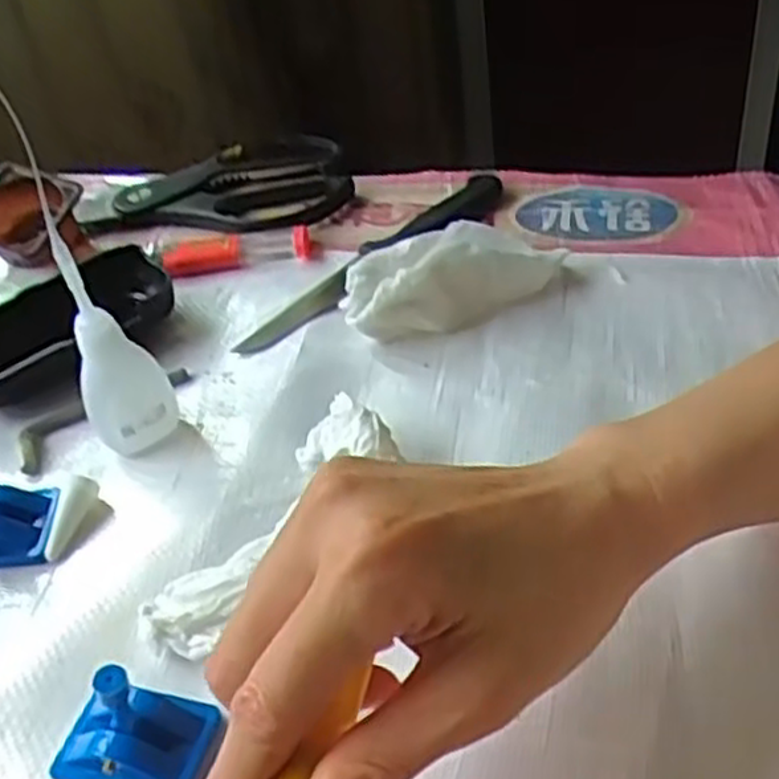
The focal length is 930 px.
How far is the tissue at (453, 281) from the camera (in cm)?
43.1
